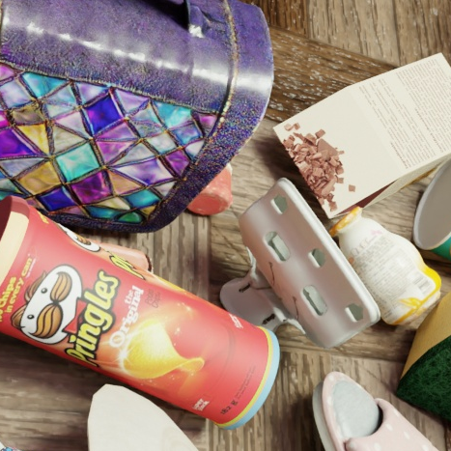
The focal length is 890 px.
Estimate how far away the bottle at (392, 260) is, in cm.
78.1
